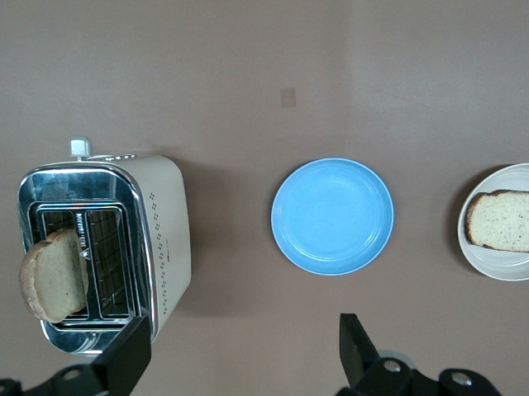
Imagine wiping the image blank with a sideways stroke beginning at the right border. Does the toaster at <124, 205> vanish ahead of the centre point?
No.
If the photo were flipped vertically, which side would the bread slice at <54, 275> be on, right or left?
Left.
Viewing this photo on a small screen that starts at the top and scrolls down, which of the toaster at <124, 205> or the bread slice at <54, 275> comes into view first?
The toaster.
